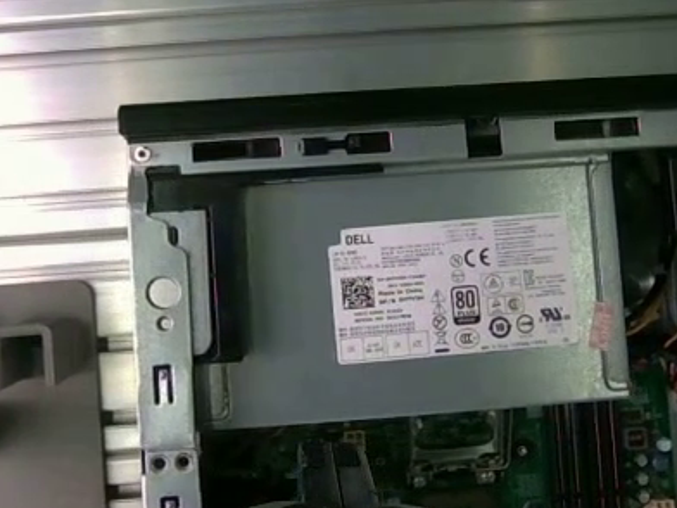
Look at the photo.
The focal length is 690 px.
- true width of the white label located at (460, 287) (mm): 42
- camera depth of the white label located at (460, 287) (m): 0.217
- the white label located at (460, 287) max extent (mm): 77
